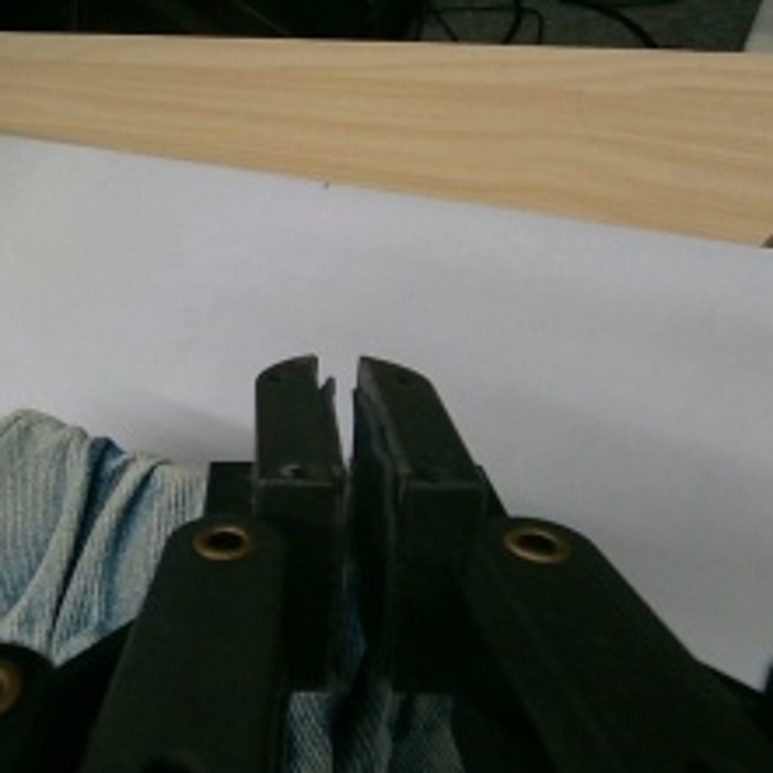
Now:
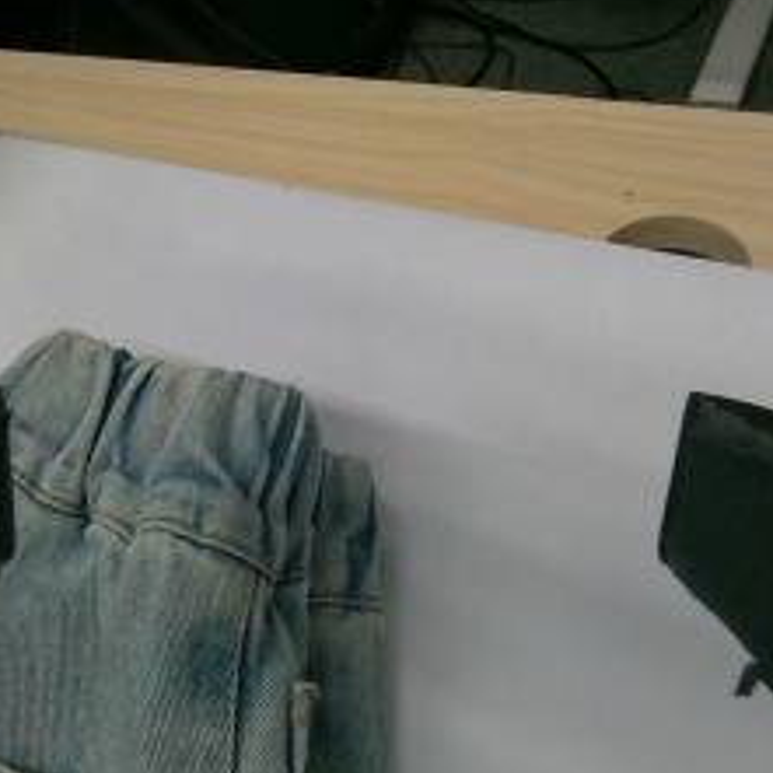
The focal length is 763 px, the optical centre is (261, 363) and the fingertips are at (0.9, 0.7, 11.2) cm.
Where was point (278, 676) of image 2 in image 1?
out of view
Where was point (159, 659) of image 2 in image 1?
out of view
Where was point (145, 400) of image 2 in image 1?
[139, 520]
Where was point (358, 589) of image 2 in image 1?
out of view
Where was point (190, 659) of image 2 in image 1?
out of view
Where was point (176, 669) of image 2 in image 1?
out of view
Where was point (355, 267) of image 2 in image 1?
[425, 291]
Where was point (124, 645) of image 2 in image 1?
out of view
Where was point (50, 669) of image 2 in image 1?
out of view
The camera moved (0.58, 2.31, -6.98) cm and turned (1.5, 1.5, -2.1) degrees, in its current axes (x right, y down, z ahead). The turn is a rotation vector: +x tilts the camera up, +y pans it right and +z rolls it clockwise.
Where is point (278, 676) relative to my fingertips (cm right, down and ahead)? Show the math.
In image 1: out of view, so can't triangulate
Depth ≈ 17.1 cm
Right of the camera = (x − centre x) × depth ÷ focal length = (278 − 261) × 17.1 ÷ 763 = 0.4 cm
Down from the camera = (y − centre y) × depth ÷ focal length = (676 − 363) × 17.1 ÷ 763 = 7.0 cm
From the fingertips = (right, down, depth) − fingertips = (0.4, 7.0, 17.1) − (0.9, 0.7, 11.2) = (-0.5, 6.3, 5.9) cm
Between the fingers? no
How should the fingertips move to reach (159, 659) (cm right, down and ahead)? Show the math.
In image 1: out of view, so can't triangulate
Depth ≈ 16.4 cm
Right of the camera = (x − centre x) × depth ÷ focal length = (159 − 261) × 16.4 ÷ 763 = -2.2 cm
Down from the camera = (y − centre y) × depth ÷ focal length = (659 − 363) × 16.4 ÷ 763 = 6.4 cm
From the fingertips = (right, down, depth) − fingertips = (-2.2, 6.4, 16.4) − (0.9, 0.7, 11.2) = (-3.1, 5.7, 5.2) cm
Between the fingers? no
